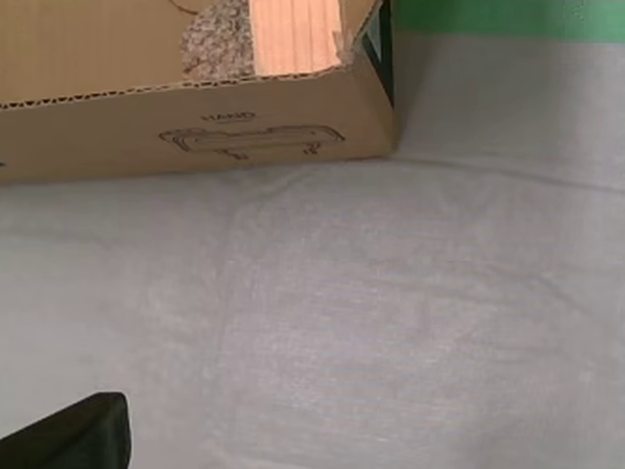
What's the z-distance of the spot at (261, 423) from the camera? Report lengths in centimetres. Leave out the unit. Answer: 31.1
Who's farther from the camera here, the spot at (346, 188) or the spot at (548, 462)? Answer: spot at (346, 188)
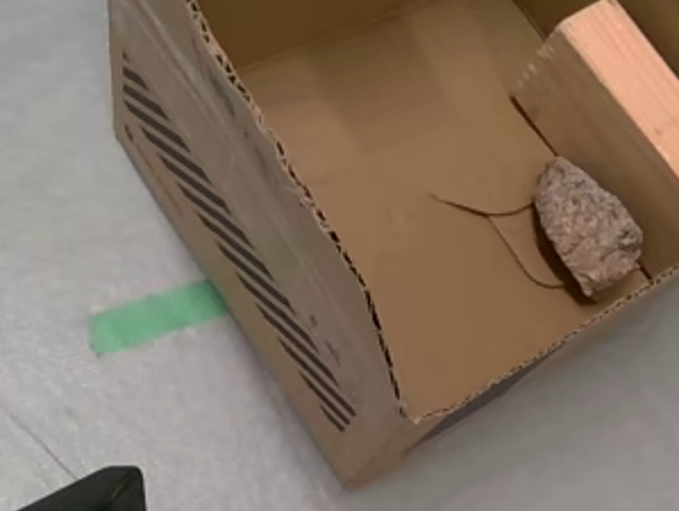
What's the z-distance of the spot at (225, 128) from the camera? Report lengths in centimetres. Leave out the unit. Answer: 29.0
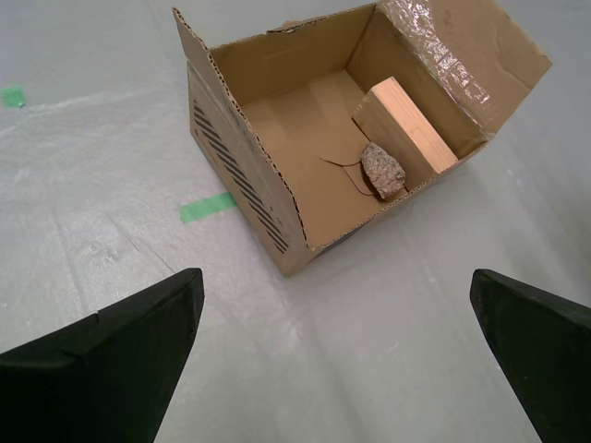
What's the z-distance of the spot at (400, 337) from the camera? Report lengths in centimetres. Leave out the unit. Answer: 39.7
